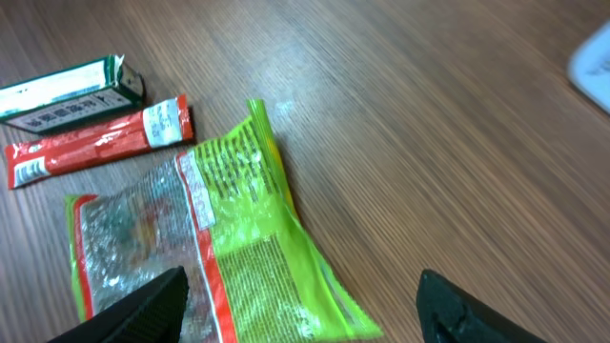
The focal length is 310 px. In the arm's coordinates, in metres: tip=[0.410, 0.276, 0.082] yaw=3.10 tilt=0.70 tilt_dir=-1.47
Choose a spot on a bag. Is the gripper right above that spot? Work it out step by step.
Bag: at (229, 237)
Going straight down, the gripper lands at: (319, 270)
Offset right in the image ≈ -0.051 m
Offset up in the image ≈ 0.017 m
Image right, in the arm's axes = (cos(yaw), sin(yaw)) = (cos(3.10), sin(3.10)) = (-0.999, 0.042)
Image up, in the arm's axes = (-sin(yaw), cos(yaw)) = (-0.042, -0.999)
Move = offset right * image right + offset up * image up = -0.051 * (-0.999, 0.042) + 0.017 * (-0.042, -0.999) = (0.050, -0.019) m
Target = tip + move = (0.410, 0.276) + (0.050, -0.019) = (0.460, 0.257) m
Length of the move = sqrt(0.050^2 + (-0.019)^2) = 0.053 m
Lined up (within 0.02 m)? 0.053 >= 0.02, so no
